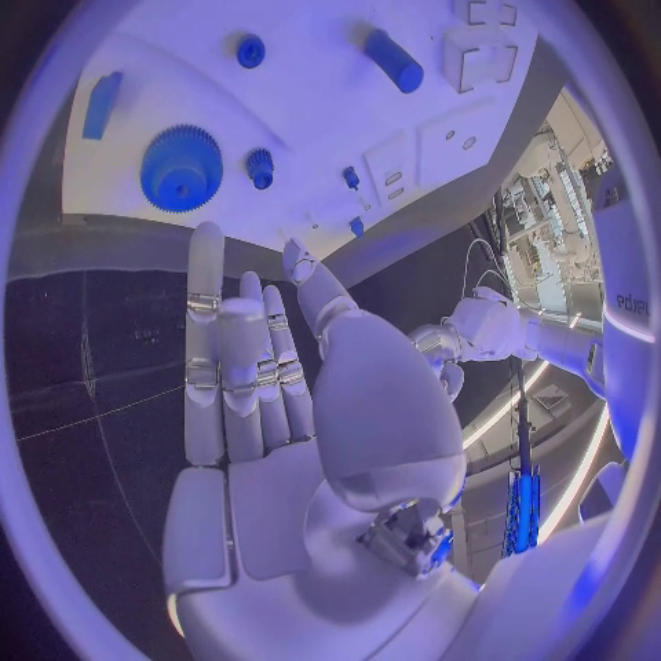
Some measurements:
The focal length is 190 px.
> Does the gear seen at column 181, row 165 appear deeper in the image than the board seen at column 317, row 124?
no
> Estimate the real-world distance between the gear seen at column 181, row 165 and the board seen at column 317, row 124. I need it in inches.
Estimated: 4 inches.
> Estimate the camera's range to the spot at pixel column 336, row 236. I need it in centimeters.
Close to 32 centimeters.
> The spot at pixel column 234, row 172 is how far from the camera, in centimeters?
About 13 centimeters.
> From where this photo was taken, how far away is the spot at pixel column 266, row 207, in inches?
Depth: 7 inches.
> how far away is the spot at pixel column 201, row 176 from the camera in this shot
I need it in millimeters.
It's about 92 millimeters away.
